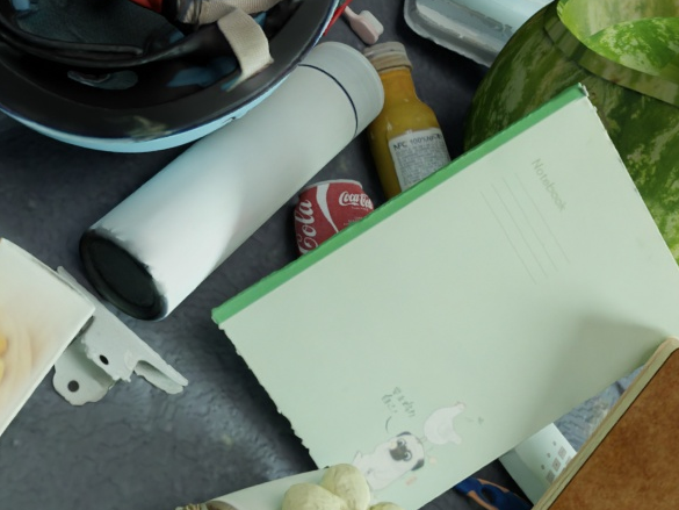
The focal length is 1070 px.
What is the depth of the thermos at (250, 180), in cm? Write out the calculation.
Opposite edges: (99, 294), (376, 72)
True size across the line of sight ≈ 22.3 cm
Size in the image = √((376 − 99)² + (294 − 72)²) = 355 px
Depth = focal length × true size / size in the image = 1070 × 22.3 / 355 = 67.2 cm
